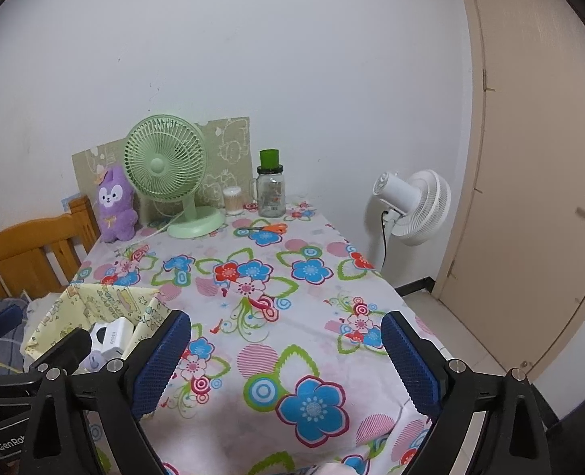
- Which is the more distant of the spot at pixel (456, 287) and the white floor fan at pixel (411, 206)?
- The spot at pixel (456, 287)
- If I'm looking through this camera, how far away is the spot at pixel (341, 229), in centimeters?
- Approximately 97.2 cm
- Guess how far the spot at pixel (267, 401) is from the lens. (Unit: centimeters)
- Approximately 25.1 cm
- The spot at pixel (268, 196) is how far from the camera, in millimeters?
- Approximately 668 mm
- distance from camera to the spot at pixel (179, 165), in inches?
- Approximately 19.0 in
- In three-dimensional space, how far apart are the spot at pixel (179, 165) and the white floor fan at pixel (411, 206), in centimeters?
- Approximately 71.1 cm
